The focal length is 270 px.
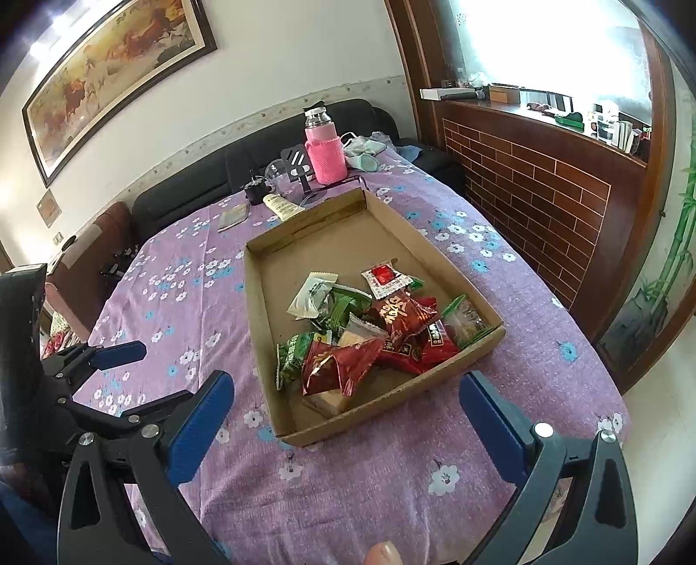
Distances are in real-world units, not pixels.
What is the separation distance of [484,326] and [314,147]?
51.6 cm

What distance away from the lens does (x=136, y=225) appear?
56.68 inches

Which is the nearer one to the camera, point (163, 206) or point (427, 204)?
point (427, 204)

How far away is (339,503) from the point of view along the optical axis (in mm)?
159

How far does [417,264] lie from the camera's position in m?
0.311

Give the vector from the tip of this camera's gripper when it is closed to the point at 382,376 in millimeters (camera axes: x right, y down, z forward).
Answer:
(30, 37, 102)

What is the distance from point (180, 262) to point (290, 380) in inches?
18.87

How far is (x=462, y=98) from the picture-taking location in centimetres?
93.4

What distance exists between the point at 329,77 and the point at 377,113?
1.447 feet

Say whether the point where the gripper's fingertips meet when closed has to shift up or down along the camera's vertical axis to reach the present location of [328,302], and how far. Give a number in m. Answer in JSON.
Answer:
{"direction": "up", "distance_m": 0.028}

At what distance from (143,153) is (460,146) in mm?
2087

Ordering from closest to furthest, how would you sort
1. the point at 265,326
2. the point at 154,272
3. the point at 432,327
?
the point at 432,327 → the point at 265,326 → the point at 154,272

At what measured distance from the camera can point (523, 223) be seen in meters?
0.843

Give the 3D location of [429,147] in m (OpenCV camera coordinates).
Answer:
(0.438, -0.775, 1.220)

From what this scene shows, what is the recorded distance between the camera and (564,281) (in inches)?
28.98

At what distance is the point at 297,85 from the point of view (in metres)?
1.356

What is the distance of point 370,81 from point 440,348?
1915 millimetres

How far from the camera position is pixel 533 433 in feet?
0.196

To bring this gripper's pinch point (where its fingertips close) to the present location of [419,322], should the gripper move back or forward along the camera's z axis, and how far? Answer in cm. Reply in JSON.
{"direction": "forward", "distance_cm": 8.6}

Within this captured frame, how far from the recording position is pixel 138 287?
0.522 meters

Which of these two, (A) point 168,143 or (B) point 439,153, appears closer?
(B) point 439,153

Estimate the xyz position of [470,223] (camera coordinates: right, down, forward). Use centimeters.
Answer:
(18.6, -10.6, 36.1)

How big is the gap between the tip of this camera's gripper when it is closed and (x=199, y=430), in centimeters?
7.7

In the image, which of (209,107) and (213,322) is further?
(209,107)

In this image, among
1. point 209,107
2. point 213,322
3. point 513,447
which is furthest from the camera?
point 209,107

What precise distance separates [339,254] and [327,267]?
0.026 metres

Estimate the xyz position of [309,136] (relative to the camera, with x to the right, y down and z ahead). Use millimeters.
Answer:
(-86, -359, 531)
